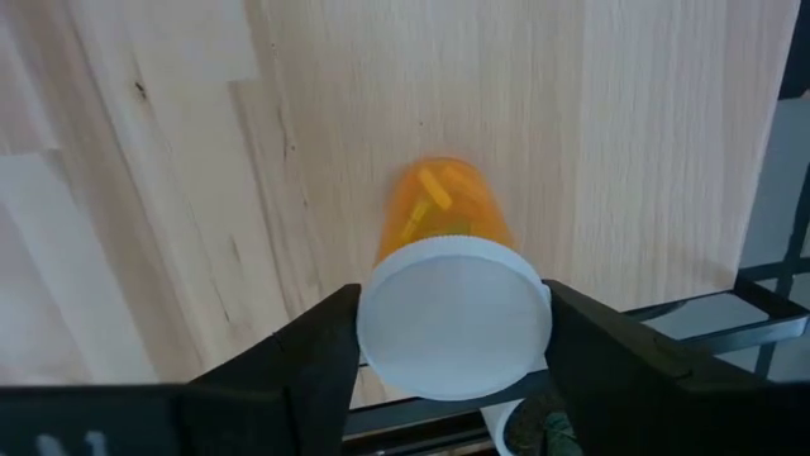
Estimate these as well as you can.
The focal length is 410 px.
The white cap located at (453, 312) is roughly 43 millimetres across.
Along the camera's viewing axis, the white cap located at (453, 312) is 90 millimetres out.
